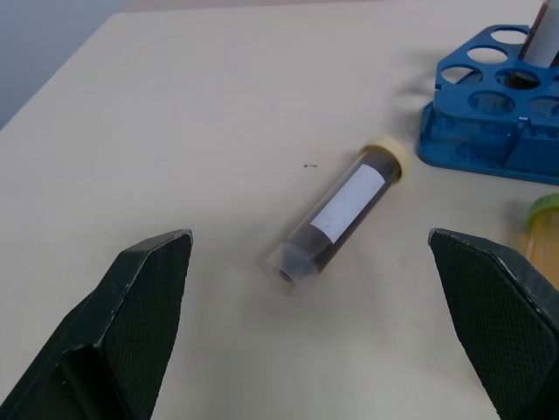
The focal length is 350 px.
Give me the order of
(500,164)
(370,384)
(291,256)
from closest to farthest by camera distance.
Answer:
(370,384)
(291,256)
(500,164)

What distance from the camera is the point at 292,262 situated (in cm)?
18.7

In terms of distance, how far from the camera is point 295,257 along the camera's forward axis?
0.613 ft

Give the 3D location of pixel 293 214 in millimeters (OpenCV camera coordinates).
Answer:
(9, 2, 226)

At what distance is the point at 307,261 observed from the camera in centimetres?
18.3

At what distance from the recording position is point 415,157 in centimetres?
25.4

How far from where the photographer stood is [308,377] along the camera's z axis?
15.6 centimetres

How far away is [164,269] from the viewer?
0.268 feet

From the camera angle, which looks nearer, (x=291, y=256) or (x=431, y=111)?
(x=291, y=256)

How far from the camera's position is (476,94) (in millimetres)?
235

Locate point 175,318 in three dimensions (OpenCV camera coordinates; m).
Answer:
(-0.026, 0.027, 0.088)

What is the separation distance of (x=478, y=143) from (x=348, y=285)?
13.9 centimetres

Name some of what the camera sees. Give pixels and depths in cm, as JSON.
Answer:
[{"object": "brown tube", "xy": [336, 214], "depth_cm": 19.2}]

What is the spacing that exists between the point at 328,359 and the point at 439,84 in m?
0.198

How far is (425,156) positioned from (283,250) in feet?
0.431

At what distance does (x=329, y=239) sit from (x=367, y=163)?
6.1cm

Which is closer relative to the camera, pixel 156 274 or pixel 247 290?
pixel 156 274

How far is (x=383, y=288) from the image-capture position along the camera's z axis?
189 mm
